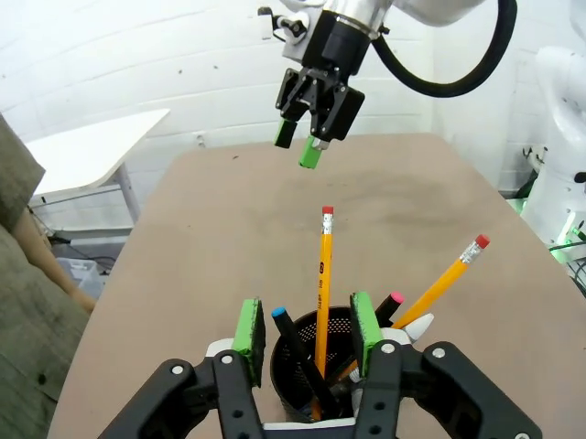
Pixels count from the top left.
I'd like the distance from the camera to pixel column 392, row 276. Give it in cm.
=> It's about 35.3 centimetres away.
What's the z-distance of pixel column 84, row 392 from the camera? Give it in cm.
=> The camera is 24.4 centimetres from pixel column 84, row 392.
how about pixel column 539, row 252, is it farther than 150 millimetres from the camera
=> yep
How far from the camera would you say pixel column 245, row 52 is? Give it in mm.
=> It's about 1345 millimetres away.
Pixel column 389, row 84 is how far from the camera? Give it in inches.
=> Approximately 56.0 inches.
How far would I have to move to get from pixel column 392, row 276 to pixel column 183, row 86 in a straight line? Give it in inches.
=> Straight line: 55.6 inches.
